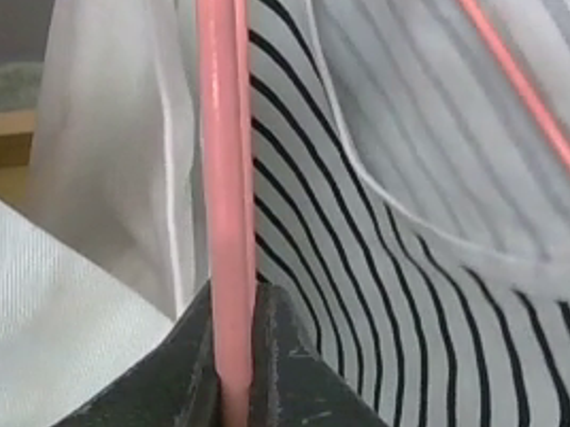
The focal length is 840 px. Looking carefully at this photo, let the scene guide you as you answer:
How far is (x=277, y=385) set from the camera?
3.73 inches

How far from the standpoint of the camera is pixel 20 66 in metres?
0.60

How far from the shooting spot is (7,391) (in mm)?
196

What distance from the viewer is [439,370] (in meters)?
0.30

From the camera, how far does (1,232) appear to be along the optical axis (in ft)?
0.62

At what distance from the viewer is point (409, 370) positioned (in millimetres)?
316

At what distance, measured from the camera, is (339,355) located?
35.6 centimetres

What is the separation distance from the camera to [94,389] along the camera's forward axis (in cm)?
21.8

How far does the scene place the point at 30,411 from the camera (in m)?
0.20
